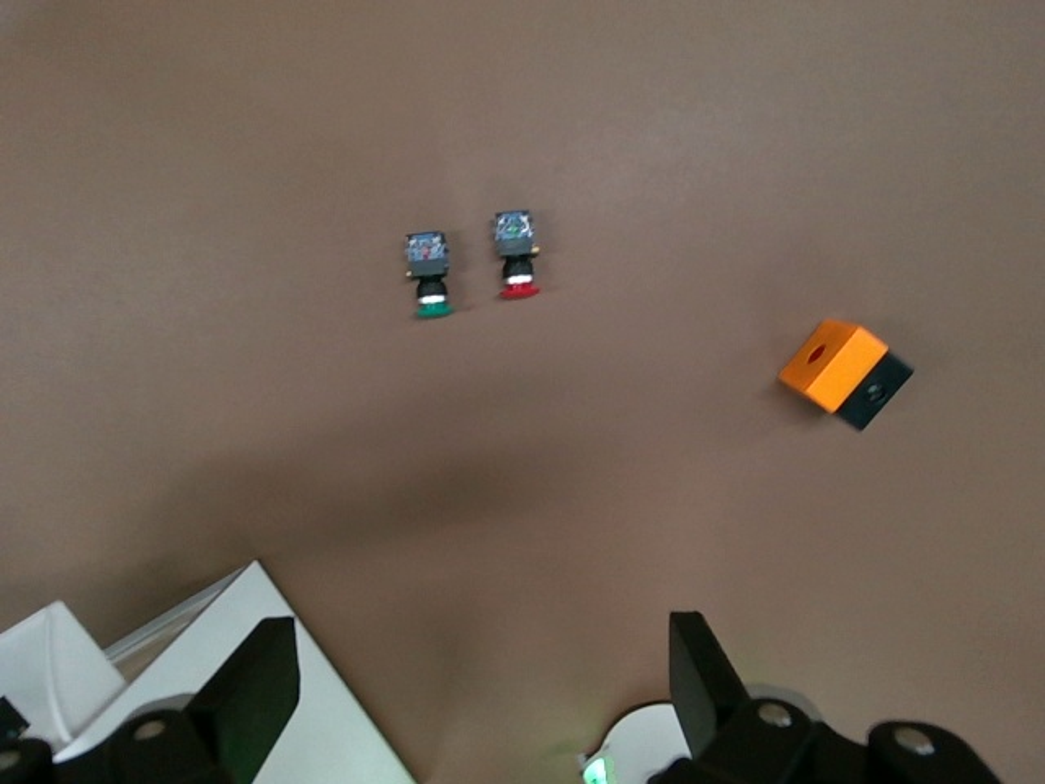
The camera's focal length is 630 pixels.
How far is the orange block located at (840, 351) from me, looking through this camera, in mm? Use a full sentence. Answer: The range from the camera to the orange block located at (840, 351) is 547mm.
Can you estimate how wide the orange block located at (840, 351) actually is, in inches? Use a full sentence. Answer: The orange block located at (840, 351) is roughly 2.9in across.
